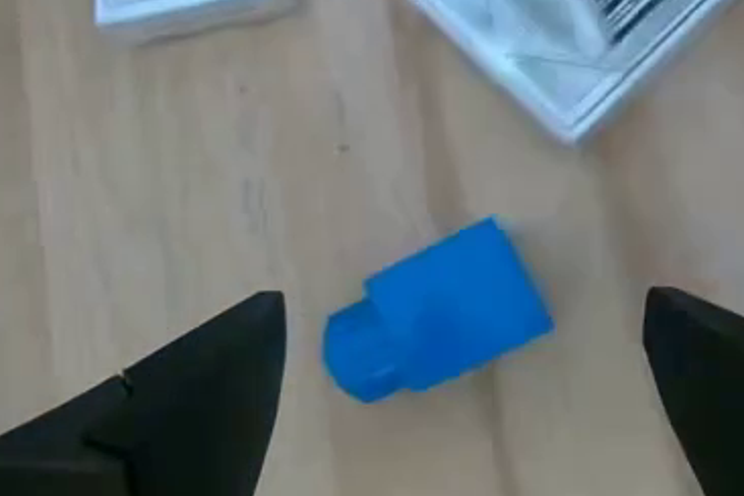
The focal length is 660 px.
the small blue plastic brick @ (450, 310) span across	3.1 centimetres
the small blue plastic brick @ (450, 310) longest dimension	5.8 centimetres
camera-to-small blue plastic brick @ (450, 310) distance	16.4 centimetres
